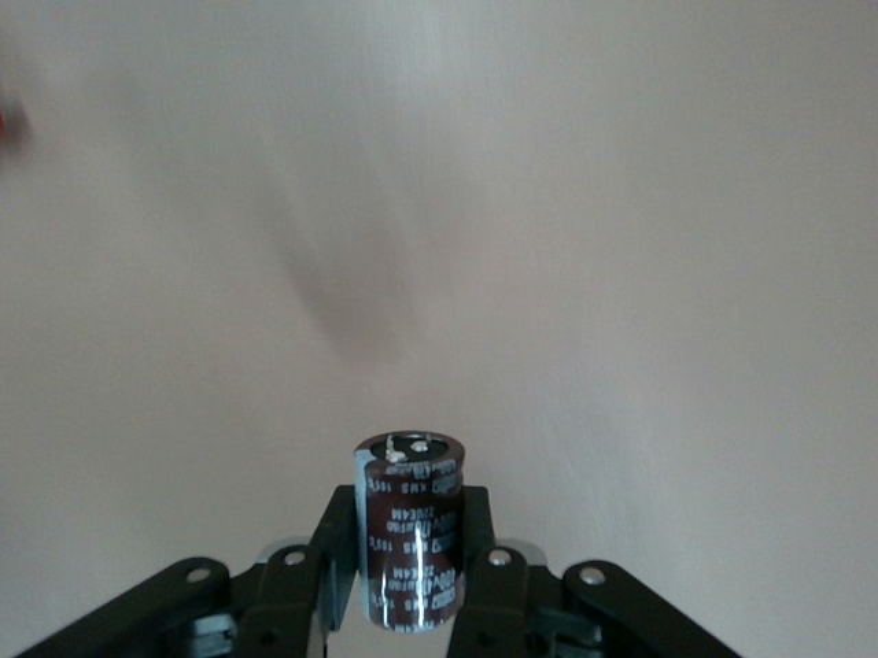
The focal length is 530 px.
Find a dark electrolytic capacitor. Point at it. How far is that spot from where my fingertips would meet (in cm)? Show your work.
Where the fingertips would meet: at (410, 535), depth ≈ 16.4 cm
Dark electrolytic capacitor: at (408, 528), depth ≈ 13.5 cm
Forward = object depth − fingertip depth = 13.5 − 16.4 = -2.9 cm
Right of the fingertips ≈ 0.1 cm
Down from the fingertips ≈ -1.3 cm
Straight-line distance = √(forward² + right² + down²) = √((-2.9)² + 0.1² + (-1.3)²) = 3.2 cm
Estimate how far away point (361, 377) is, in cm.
24.9
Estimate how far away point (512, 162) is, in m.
0.224
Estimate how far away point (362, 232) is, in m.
0.233
